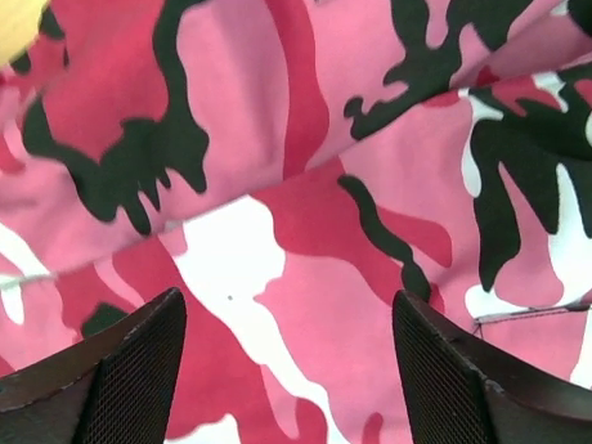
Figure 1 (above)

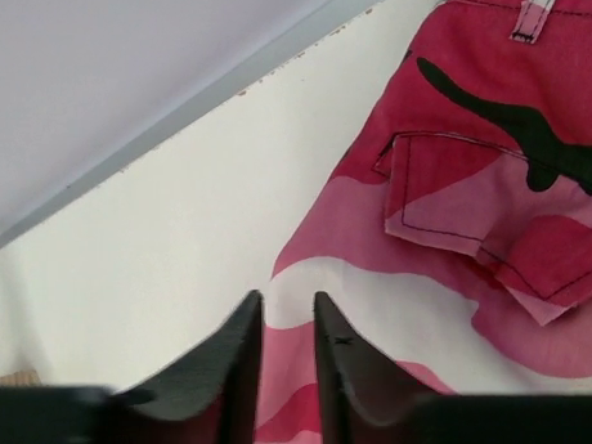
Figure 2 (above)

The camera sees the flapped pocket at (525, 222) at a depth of 215 millimeters.
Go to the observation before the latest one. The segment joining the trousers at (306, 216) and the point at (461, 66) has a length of 108 millimeters.
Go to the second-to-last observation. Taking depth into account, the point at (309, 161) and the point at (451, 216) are 80 millimeters apart.
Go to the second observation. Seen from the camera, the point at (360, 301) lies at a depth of 195 millimeters.
